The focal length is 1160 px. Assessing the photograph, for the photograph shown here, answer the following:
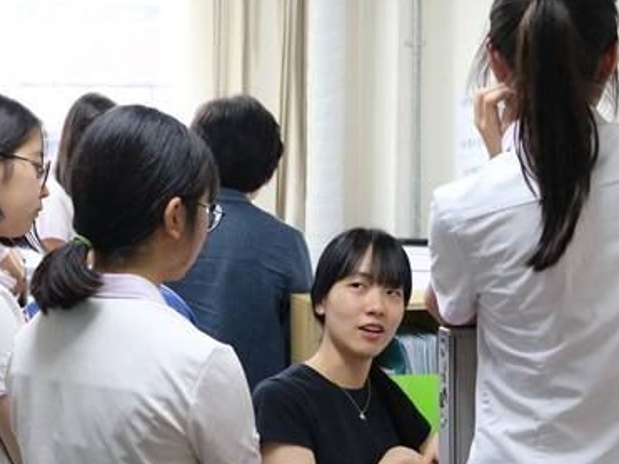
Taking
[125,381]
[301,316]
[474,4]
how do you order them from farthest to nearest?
[474,4] → [301,316] → [125,381]

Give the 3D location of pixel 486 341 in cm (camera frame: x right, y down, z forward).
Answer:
(22, 13, 140)

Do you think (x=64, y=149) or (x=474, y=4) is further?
(x=474, y=4)

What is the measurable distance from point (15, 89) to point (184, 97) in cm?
58

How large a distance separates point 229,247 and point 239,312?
0.15m

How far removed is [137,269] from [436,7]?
9.16 ft

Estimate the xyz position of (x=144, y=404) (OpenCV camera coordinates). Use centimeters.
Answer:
(-18, 19, 126)

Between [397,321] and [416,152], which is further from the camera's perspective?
[416,152]

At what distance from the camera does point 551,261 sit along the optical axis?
1.30 metres

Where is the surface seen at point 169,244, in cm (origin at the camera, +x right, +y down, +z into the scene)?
(-17, 1, 136)

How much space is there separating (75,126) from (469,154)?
1357 millimetres

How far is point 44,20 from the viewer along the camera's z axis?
4031mm

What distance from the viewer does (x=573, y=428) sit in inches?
52.2

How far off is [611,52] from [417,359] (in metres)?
1.27

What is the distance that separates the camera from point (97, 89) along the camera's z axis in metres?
4.08

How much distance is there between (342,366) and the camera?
6.24 ft

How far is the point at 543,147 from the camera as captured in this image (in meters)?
1.31

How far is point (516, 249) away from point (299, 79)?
2.81 meters

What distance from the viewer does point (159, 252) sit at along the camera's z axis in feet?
4.47

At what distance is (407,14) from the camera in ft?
13.0

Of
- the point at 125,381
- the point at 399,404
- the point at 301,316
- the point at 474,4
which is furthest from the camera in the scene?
the point at 474,4

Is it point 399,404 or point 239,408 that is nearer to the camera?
point 239,408

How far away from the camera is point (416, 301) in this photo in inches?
94.1
